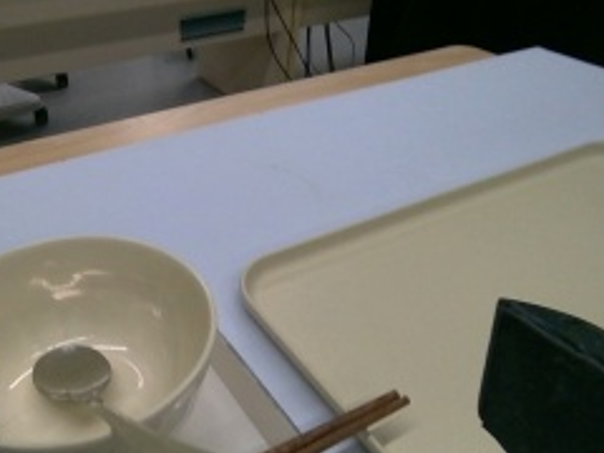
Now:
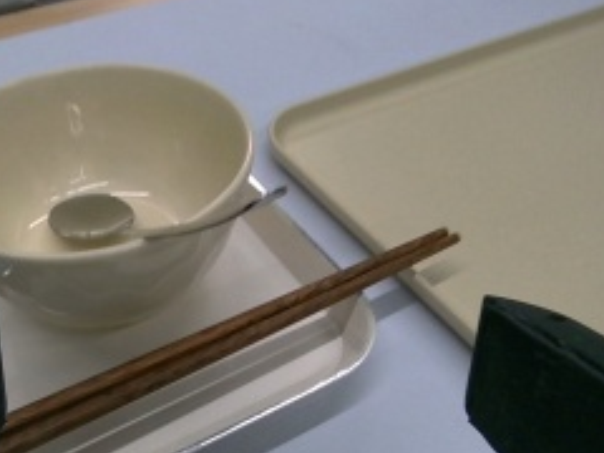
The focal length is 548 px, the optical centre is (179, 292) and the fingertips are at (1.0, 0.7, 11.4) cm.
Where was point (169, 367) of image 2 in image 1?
out of view
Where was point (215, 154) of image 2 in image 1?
[184, 324]
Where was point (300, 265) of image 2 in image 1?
[264, 422]
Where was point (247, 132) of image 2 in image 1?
[211, 309]
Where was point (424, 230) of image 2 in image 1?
[376, 392]
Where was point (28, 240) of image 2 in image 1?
[9, 401]
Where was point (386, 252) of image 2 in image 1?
[341, 416]
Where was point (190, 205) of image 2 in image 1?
[161, 367]
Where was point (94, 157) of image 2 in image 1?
[76, 316]
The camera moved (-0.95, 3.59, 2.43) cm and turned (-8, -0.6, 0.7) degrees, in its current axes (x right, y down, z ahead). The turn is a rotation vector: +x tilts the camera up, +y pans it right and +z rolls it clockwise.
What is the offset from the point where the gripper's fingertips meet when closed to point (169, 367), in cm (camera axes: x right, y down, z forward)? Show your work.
In image 1: out of view, so can't triangulate
Depth by eye: about 18.4 cm
Right of the camera = (x - centre x) * depth / focal length = (169 - 179) * 18.4 / 548 = -0.3 cm
Down from the camera = (y - centre y) * depth / focal length = (367 - 292) * 18.4 / 548 = 2.5 cm
Offset = (right, down, depth) - fingertips = (-0.3, 2.5, 18.4) - (1.0, 0.7, 11.4) = (-1.3, 1.8, 7.0) cm
Between the fingers? no
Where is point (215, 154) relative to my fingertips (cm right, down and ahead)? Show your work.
In image 1: (184, 324)
Lens distortion: small
Without the rotation = (184, 324) rotated by (8, 0.6, -0.7) degrees = (190, 247)
Disparity in y = 247 - 154 = 93 px
Pixels from centre = 247 - 292 = -45 px
Depth = (focal length * move down - pixels from centre * move ahead) / disparity = (548 * 3.59 - (-45) * 2.43) / 93 = (1967.32 - (-109.35)) / 93 = 2076.67 / 93 = 22.3 cm
Right of the camera = (x - centre x) * depth / focal length = (215 - 179) * 22.3 / 548 = 1.5 cm
Down from the camera = (y - centre y) * depth / focal length = (154 - 292) * 22.3 / 548 = -5.6 cm
Offset = (right, down, depth) - fingertips = (1.5, -5.6, 22.3) - (1.0, 0.7, 11.4) = (0.5, -6.3, 10.9) cm
Between the fingers? no
